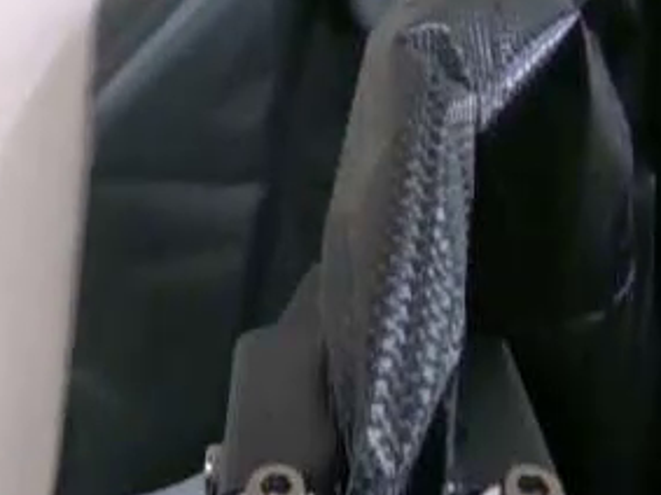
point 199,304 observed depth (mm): 322
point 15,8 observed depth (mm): 321
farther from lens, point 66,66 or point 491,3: point 66,66
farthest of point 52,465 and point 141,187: point 52,465
